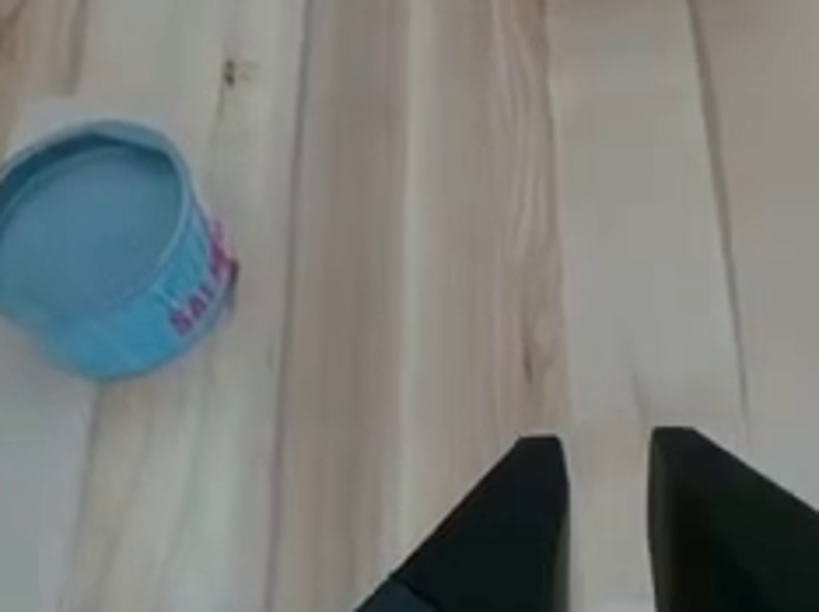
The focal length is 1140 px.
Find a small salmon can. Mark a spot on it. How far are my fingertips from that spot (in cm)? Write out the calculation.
Where the fingertips would meet: at (602, 482), depth ≈ 11.0 cm
Small salmon can: at (103, 267), depth ≈ 30.7 cm
Forward = object depth - fingertip depth = 30.7 - 11.0 = 19.7 cm
Right of the fingertips ≈ -11.7 cm
Down from the fingertips ≈ -2.4 cm
Distance = √(forward² + right² + down²) = √(19.7² + (-11.7)² + (-2.4)²) = 23.0 cm
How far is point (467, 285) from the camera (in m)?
0.316
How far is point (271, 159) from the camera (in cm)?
34.7
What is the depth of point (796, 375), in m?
0.289
